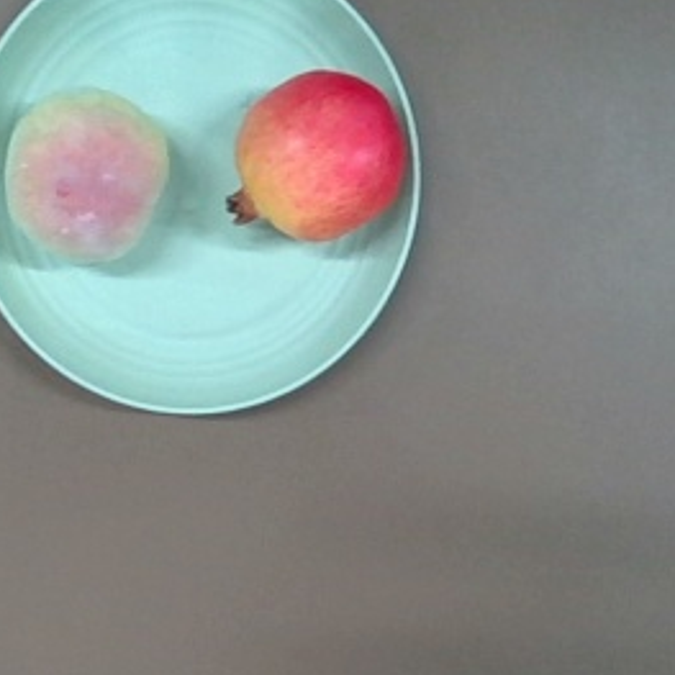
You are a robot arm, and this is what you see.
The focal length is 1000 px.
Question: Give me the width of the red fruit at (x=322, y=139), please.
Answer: ~7.8 centimetres

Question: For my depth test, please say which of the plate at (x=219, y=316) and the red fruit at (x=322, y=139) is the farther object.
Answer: The plate

